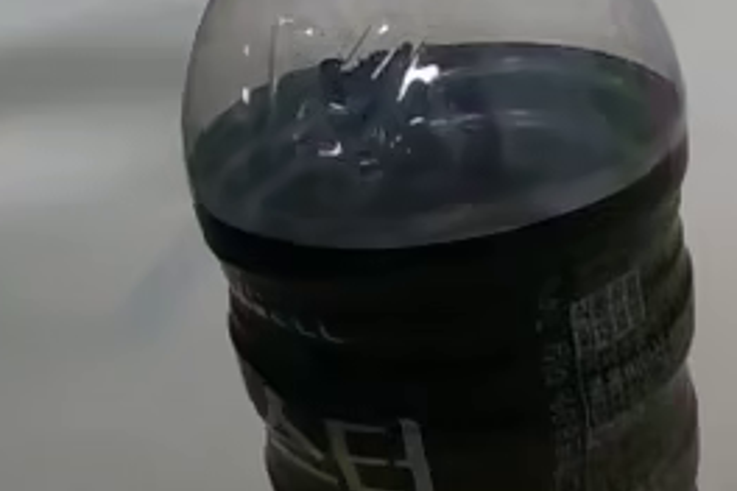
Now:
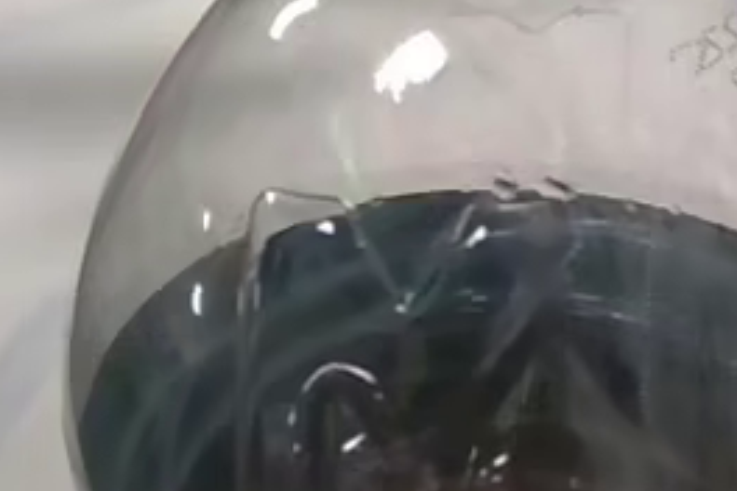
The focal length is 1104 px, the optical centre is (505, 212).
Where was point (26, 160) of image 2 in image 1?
[158, 121]
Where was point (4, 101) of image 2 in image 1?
[137, 76]
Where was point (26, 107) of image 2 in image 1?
[156, 79]
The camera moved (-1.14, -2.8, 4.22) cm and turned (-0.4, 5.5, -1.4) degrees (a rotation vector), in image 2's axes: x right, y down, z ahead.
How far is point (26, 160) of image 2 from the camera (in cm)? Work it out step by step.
Match in image 1: (158, 121)
Lens distortion: small
With the camera's turn undone = (158, 121) rotated by (0.4, -5.5, 1.4) degrees = (40, 100)
Shift in y = 100 - 160 = -60 px
Pixels from centre = 100 - 212 = -112 px
Depth = (focal length * move down - pixels from centre * move ahead) / shift = (1104 * (-2.8) - (-112) * 4.22) / (-60) = (-3091.2 - (-472.64)) / (-60) = -2618.56 / (-60) = 43.6 cm
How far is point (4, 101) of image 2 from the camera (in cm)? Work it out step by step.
Match in image 1: (137, 76)
Lens distortion: small
With the camera's turn undone = (137, 76) rotated by (0.4, -5.5, 1.4) degrees = (18, 52)
Shift in y = 52 - 101 = -49 px
Pixels from centre = 52 - 212 = -160 px
Depth = (focal length * move down - pixels from centre * move ahead) / shift = (1104 * (-2.8) - (-160) * 4.22) / (-49) = (-3091.2 - (-675.2)) / (-49) = -2416 / (-49) = 49.3 cm
